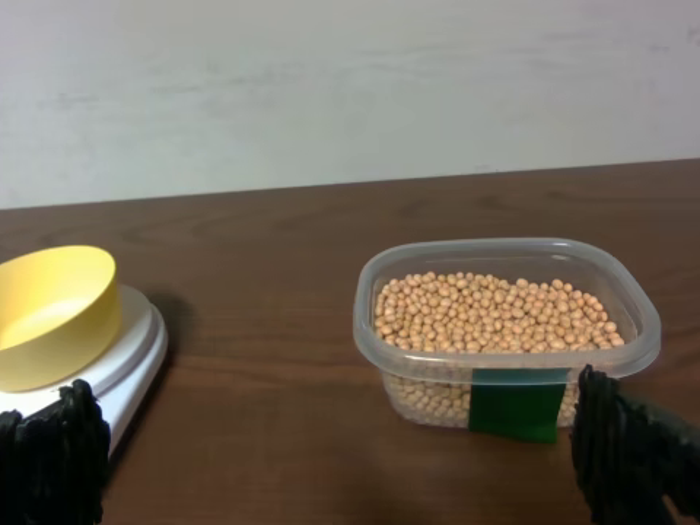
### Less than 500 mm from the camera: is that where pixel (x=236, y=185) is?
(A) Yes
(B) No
(B) No

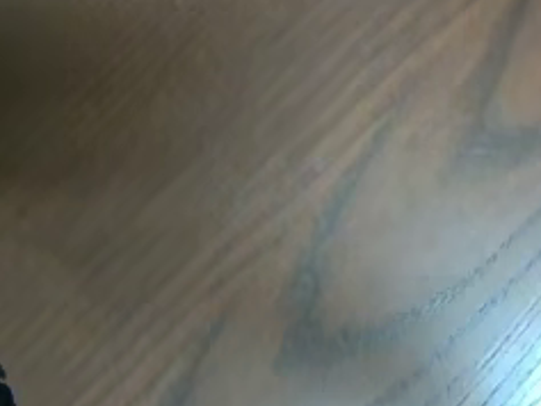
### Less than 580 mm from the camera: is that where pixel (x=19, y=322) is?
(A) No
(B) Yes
(B) Yes

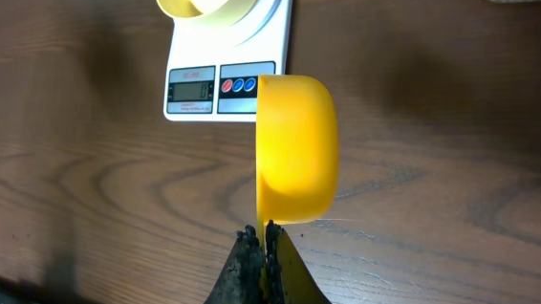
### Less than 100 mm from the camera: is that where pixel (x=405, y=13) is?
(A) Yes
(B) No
(B) No

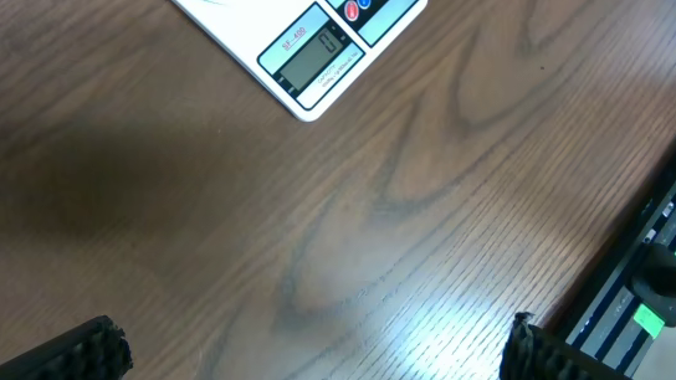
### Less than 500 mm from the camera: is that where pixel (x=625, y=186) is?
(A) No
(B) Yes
(B) Yes

